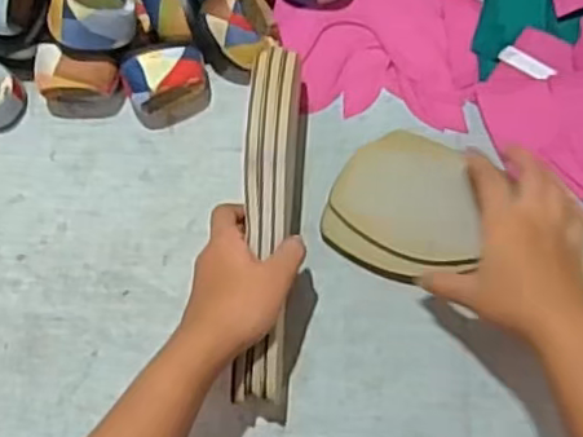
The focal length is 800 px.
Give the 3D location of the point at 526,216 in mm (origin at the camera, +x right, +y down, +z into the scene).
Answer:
(149, -1, 513)

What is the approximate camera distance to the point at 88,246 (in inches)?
23.23

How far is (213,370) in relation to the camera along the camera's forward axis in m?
0.468

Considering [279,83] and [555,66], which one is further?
[555,66]

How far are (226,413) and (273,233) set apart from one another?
134 mm

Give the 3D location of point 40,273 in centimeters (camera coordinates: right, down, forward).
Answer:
(-18.5, 4.1, 58.6)

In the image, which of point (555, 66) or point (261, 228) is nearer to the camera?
point (261, 228)

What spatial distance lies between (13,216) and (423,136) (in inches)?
12.50

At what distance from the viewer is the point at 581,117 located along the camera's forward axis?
2.016 ft

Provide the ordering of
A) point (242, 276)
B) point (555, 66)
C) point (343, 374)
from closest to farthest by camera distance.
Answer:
point (242, 276) < point (343, 374) < point (555, 66)

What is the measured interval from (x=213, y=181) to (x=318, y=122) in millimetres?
94

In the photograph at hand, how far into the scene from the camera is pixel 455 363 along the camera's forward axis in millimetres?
570

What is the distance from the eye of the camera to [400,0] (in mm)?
649

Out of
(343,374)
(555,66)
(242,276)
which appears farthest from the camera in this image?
(555,66)

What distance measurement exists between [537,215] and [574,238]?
0.029 metres

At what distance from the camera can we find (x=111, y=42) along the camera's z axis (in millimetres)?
578

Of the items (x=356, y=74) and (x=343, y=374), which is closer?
(x=343, y=374)

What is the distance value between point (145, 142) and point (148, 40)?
0.078 m

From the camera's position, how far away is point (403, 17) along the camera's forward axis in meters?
0.645

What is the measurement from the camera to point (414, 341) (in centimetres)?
57.4

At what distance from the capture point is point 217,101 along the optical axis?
634 millimetres

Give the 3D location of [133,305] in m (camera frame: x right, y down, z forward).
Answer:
(-0.115, 0.064, 0.581)

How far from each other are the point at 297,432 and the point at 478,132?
264mm
